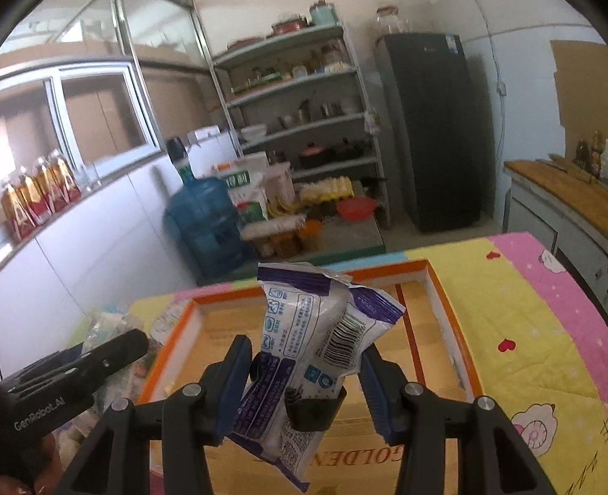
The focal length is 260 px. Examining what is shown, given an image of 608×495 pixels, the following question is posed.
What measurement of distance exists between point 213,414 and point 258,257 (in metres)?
0.994

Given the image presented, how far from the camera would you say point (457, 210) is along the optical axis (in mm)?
1671

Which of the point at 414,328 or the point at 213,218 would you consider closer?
the point at 414,328

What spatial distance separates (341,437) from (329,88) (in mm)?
2177

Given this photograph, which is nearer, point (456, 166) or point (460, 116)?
point (460, 116)

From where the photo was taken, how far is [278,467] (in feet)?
0.282

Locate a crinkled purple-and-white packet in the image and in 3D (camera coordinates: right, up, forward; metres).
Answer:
[307,333], at (0.001, -0.036, 0.103)

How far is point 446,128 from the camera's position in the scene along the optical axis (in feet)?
4.546

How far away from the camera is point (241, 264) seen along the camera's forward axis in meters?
1.038

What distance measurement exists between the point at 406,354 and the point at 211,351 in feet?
0.688

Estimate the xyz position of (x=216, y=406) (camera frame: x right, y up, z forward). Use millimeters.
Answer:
(-28, -49, 65)

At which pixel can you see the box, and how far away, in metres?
(443,300), 0.203 metres

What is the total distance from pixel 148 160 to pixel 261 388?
1089 mm

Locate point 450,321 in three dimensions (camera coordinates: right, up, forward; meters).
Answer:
(0.127, -0.061, 0.186)

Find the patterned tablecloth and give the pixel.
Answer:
[534, 316]

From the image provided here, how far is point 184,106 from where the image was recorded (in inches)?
56.65

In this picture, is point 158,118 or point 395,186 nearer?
point 158,118

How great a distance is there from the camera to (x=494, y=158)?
1.436m

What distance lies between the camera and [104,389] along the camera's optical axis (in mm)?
100

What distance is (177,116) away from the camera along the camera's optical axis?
1.347 meters
